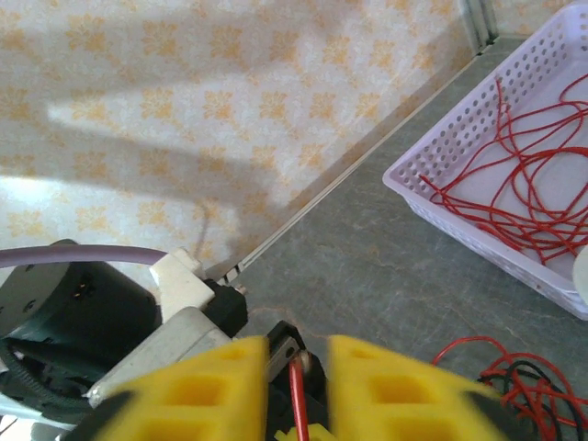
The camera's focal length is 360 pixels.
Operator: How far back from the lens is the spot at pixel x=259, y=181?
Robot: 0.678 meters.
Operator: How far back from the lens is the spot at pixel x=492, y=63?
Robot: 0.600 meters.
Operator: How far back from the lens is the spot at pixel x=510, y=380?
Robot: 0.312 meters.
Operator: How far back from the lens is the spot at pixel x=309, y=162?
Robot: 0.696 meters.
